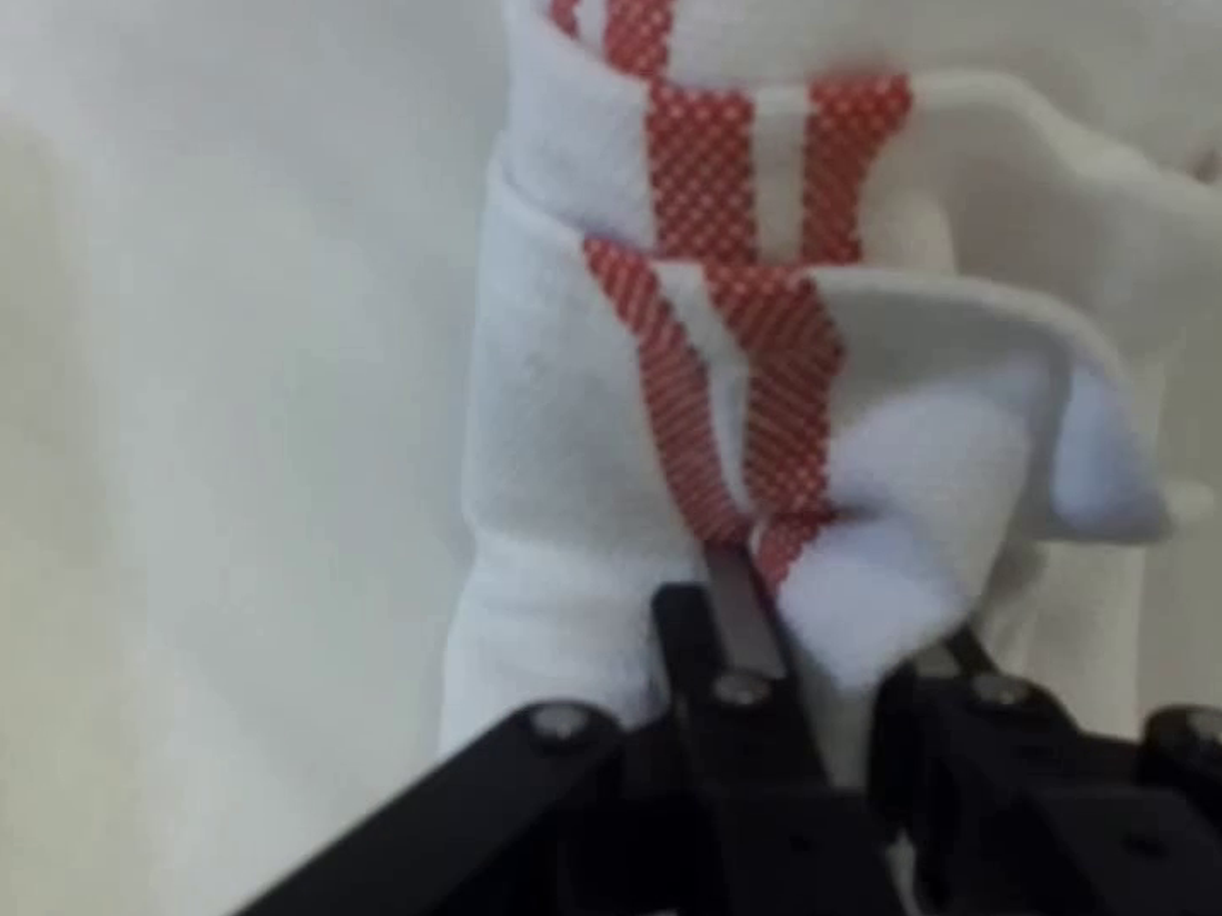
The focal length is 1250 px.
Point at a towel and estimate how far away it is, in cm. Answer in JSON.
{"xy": [887, 185], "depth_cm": 13.2}
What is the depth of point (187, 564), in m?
0.19
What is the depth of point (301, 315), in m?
0.18
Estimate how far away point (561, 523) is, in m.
0.16
